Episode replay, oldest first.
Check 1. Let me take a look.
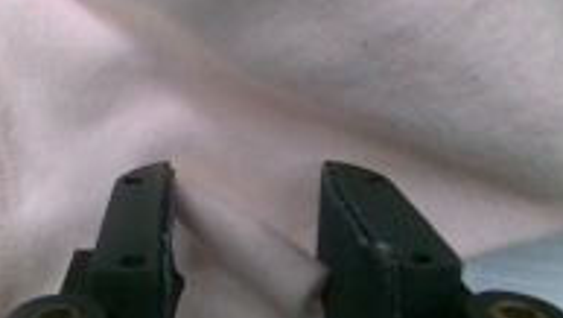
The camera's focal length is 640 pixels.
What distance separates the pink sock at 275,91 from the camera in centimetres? About 10.1 cm
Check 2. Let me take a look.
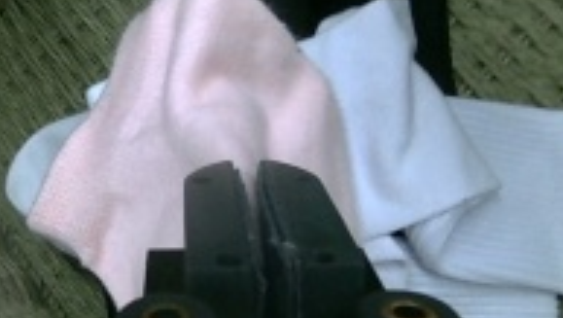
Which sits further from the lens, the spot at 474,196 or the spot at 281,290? The spot at 474,196
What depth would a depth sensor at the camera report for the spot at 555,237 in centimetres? About 24.1 cm
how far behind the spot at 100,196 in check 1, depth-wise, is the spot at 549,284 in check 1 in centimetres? About 3.3 cm
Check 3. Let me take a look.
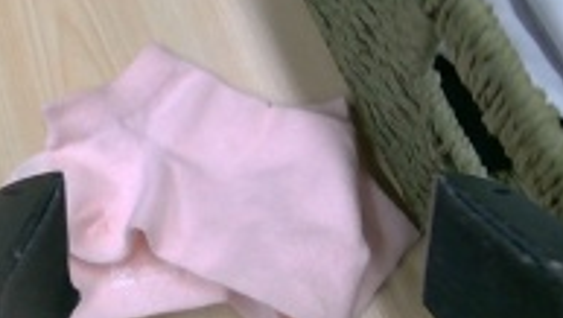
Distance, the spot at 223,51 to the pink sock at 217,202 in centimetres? About 7.2 cm
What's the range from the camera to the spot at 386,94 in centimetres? About 22.7 cm
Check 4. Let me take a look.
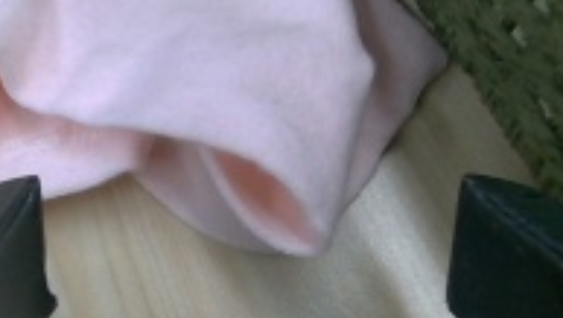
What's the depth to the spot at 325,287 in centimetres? About 14.3 cm
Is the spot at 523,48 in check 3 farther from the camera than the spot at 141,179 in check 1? Yes
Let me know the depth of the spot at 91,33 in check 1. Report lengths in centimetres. About 10.8 cm
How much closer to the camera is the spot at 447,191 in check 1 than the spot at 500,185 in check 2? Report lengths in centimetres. 14.0 cm
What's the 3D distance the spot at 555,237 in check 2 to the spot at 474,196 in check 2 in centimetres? About 3.6 cm
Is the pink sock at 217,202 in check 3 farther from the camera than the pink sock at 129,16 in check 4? Yes
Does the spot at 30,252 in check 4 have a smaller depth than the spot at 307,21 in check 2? Yes
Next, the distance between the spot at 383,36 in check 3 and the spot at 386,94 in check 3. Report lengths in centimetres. About 2.7 cm
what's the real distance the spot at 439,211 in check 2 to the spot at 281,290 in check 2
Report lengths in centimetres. About 15.2 cm
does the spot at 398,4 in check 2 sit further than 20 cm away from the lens Yes
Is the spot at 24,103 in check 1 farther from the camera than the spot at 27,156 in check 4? No
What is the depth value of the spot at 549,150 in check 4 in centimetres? About 13.8 cm
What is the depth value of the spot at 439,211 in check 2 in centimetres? About 22.8 cm
